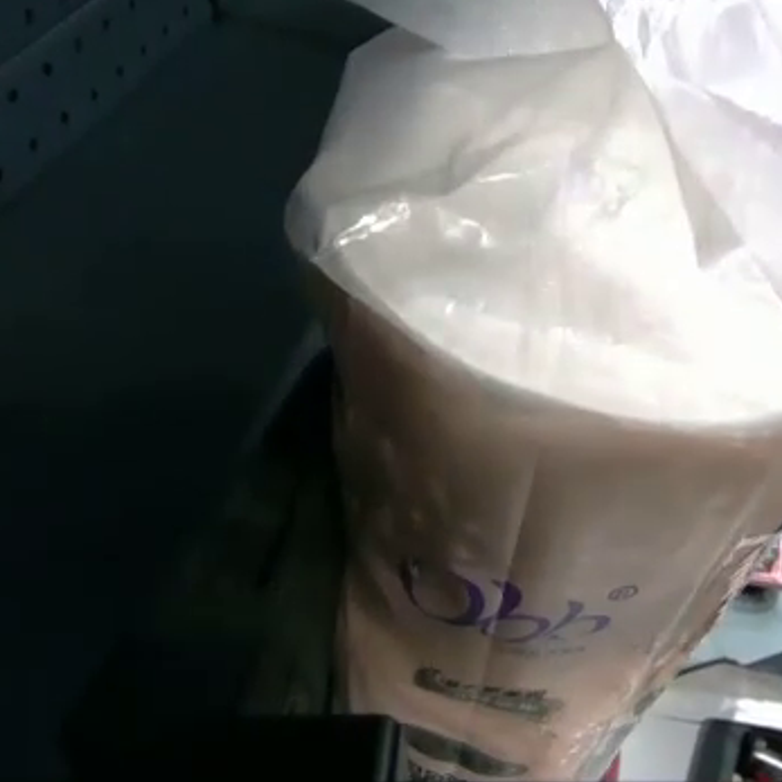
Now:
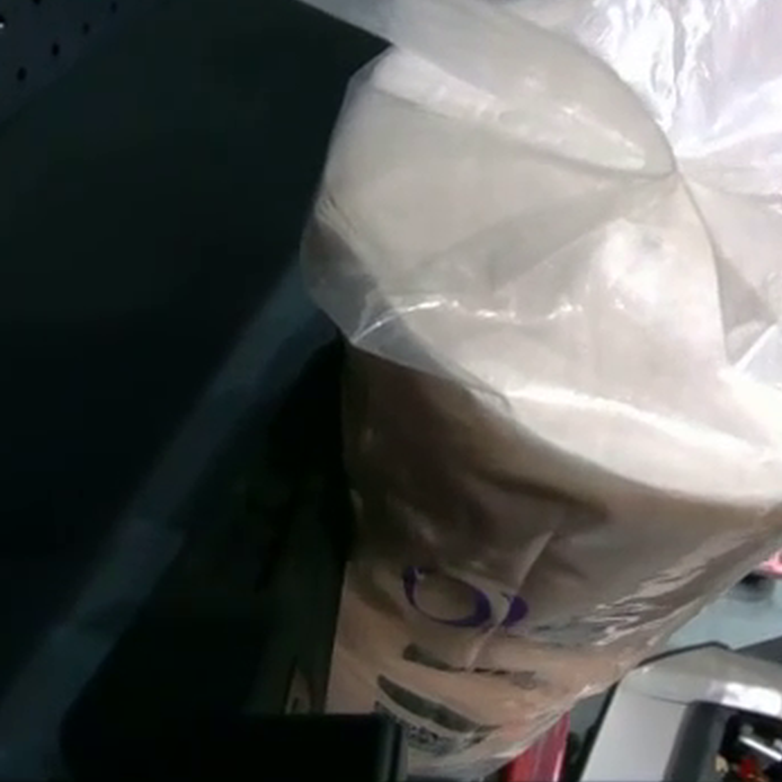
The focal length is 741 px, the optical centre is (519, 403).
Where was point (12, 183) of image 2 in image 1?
[30, 257]
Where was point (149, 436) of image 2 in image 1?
[184, 511]
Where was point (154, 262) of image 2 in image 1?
[176, 332]
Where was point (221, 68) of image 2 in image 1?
[230, 129]
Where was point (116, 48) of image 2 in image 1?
[123, 113]
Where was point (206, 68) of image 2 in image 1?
[214, 130]
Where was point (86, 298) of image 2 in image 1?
[112, 372]
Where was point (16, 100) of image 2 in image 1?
[29, 171]
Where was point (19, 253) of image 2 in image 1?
[41, 329]
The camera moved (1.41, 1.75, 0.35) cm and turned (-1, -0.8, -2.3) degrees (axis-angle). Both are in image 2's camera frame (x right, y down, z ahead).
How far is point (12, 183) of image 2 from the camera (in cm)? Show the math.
In image 1: (30, 257)
Lens distortion: too large to triangulate
Estimated depth ≈ 31.1 cm
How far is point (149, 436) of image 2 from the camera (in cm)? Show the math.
In image 1: (184, 511)
Lens distortion: small
Corrected for the turn = (184, 511) rotated by (1, 0.8, 2.3) degrees = (193, 484)
Shift in y = 484 - 436 = 48 px
Pixels from centre = 484 - 403 = 81 px
Depth = (focal length * move down - pixels from centre * move ahead) / shift = (741 * 1.75 - 81 * 0.35) / 48 = (1296.75 - 28.35) / 48 = 1268.4 / 48 = 26.4 cm
